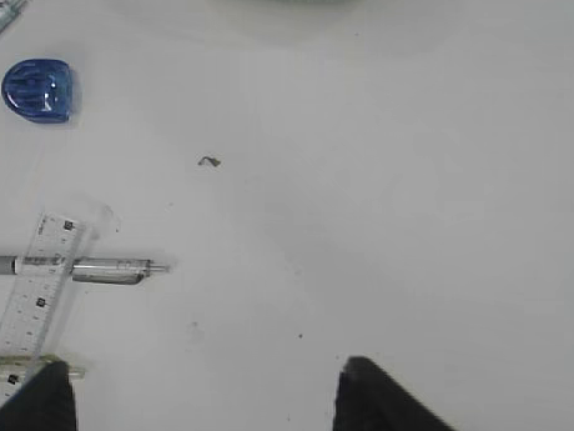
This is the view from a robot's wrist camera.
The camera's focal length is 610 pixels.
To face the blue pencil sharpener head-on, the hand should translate nine centimetres left and zero centimetres up.
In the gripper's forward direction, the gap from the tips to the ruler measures twenty-three centimetres.
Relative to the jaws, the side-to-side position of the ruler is nine centimetres left.
